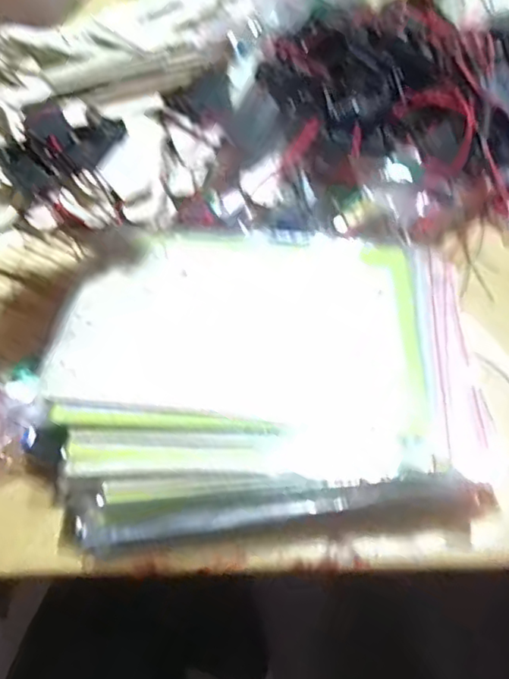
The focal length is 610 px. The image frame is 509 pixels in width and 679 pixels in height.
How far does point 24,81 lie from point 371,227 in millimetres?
364

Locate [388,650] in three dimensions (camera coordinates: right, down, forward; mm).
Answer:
(208, 486, 932)

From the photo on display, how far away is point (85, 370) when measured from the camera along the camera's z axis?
36.1 centimetres

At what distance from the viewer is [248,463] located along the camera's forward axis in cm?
33.5

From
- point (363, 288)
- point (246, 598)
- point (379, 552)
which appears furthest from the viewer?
point (246, 598)

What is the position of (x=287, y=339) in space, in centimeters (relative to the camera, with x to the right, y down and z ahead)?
(2.0, 0.0, 37.8)

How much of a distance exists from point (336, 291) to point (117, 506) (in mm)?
188

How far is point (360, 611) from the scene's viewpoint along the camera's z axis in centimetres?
98.9

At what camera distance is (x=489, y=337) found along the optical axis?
1.437 ft

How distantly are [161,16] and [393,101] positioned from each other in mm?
353

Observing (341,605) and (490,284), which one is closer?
(490,284)

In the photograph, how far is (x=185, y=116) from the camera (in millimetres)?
517

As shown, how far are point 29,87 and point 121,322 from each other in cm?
32.4

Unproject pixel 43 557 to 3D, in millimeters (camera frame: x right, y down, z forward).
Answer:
(-126, 131, 358)

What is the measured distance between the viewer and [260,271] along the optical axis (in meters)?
0.40

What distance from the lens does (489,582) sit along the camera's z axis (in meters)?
0.93

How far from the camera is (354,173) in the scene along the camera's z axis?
18.46 inches

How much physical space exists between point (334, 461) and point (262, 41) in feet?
1.41

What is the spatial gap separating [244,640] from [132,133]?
0.72 m

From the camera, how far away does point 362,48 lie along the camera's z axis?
0.50 meters

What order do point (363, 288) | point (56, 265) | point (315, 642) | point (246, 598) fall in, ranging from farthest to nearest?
point (315, 642) > point (246, 598) > point (56, 265) > point (363, 288)

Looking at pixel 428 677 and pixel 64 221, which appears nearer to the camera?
pixel 64 221

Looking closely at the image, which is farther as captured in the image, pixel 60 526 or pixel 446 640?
pixel 446 640
